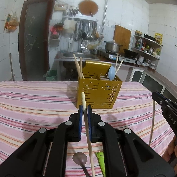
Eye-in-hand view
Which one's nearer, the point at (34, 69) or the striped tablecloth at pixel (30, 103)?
the striped tablecloth at pixel (30, 103)
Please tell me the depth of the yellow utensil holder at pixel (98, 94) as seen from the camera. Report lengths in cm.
about 29.0 cm
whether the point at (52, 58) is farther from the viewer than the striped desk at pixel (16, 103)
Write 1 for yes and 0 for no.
1
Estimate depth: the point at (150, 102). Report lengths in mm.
about 400 mm
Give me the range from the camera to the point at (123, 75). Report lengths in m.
about 1.338 m
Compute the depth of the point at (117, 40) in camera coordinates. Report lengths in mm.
about 1432 mm
